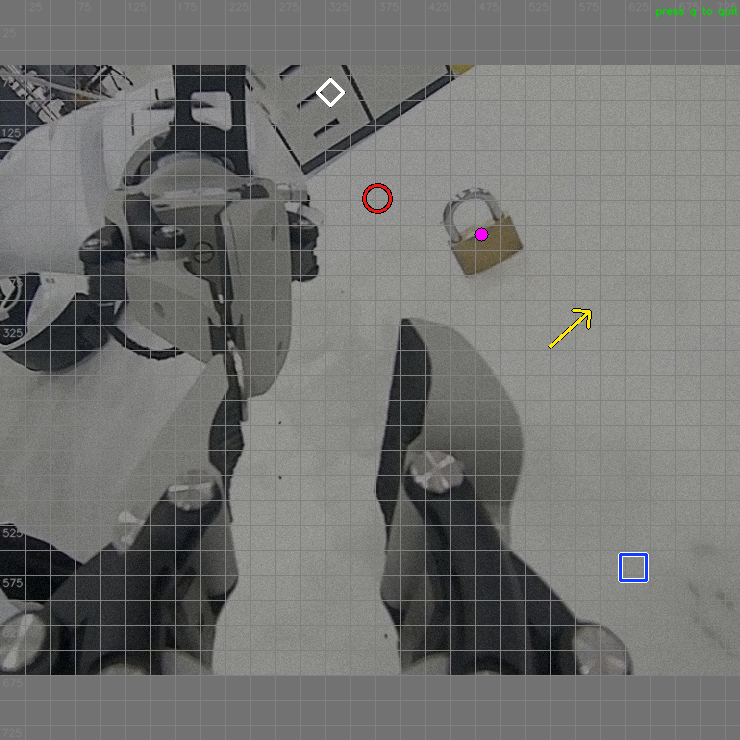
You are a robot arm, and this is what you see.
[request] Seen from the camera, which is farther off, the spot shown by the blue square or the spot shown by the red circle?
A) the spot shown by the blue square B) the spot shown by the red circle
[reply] B) the spot shown by the red circle
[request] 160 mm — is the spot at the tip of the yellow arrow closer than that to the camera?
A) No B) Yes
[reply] A) No
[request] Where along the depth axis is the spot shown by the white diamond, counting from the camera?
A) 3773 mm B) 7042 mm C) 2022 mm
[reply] C) 2022 mm
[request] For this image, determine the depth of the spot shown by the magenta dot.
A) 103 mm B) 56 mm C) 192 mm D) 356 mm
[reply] D) 356 mm
